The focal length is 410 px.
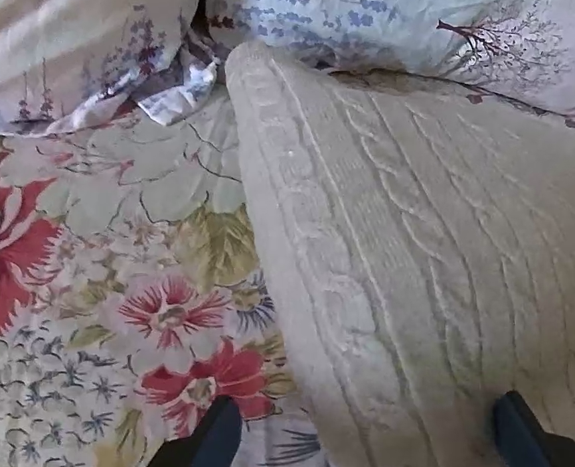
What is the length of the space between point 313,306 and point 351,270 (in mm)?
15

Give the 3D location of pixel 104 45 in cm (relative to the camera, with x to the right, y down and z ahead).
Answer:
(-10.0, -10.1, 18.5)

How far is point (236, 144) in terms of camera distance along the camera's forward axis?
214 mm

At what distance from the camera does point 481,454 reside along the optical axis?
0.299 feet

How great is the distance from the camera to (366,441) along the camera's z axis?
0.306 feet

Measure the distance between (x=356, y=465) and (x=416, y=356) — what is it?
3.4cm

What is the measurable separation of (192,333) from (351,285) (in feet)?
0.21

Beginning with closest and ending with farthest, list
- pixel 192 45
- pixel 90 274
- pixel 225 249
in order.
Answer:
pixel 90 274
pixel 225 249
pixel 192 45

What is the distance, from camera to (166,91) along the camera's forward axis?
0.22m

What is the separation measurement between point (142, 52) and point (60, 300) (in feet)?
0.46

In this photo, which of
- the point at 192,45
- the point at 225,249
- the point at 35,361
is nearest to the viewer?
the point at 35,361

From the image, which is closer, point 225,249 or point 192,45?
point 225,249

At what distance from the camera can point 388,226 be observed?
0.13 metres

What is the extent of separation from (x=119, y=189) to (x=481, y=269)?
6.22 inches

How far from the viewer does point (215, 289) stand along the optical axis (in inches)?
6.22

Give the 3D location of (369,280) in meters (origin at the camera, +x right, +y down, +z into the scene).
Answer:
(0.024, 0.013, 0.116)

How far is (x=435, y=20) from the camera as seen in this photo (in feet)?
0.80

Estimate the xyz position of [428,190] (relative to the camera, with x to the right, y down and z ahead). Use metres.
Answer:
(0.052, -0.017, 0.145)

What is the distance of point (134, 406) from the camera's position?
0.398 feet

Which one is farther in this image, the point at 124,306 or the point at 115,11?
the point at 115,11

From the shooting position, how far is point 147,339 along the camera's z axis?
0.14m

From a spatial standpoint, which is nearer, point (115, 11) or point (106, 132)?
point (115, 11)

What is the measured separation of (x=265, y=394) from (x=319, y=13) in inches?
8.57
